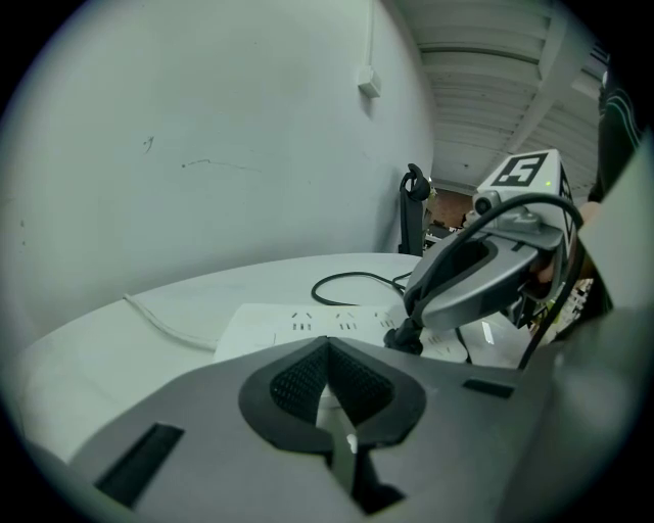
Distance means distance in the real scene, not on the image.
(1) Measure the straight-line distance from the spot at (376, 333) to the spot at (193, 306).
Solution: About 216 millimeters.
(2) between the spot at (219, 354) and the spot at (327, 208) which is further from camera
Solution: The farther one is the spot at (327, 208).
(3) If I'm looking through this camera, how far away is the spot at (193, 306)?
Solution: Roughly 155 millimeters.
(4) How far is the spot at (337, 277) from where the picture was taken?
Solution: Looks like 288 millimeters.
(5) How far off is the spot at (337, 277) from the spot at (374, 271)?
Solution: Looks like 98 millimeters.
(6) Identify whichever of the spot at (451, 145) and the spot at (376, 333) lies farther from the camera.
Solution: The spot at (451, 145), by depth.
